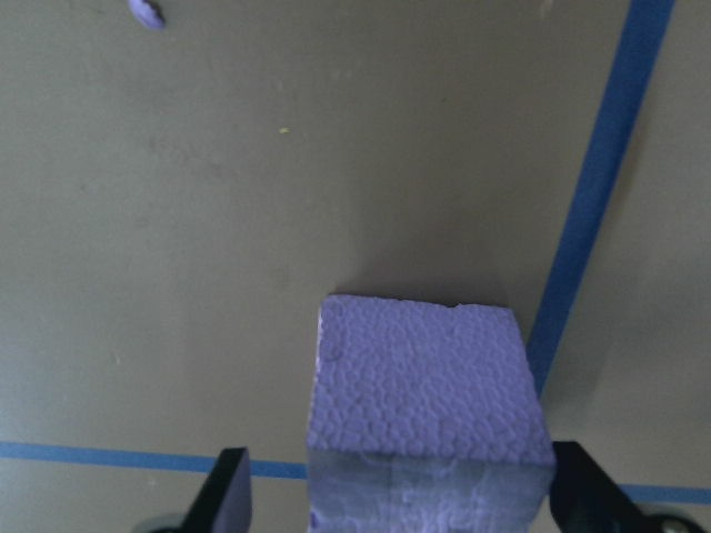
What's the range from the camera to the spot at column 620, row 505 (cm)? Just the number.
11.2

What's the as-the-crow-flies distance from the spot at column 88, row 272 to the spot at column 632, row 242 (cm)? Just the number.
17.0

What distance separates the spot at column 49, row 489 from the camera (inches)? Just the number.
9.1

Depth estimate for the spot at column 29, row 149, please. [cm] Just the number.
14.5

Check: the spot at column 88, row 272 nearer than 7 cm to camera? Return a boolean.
False

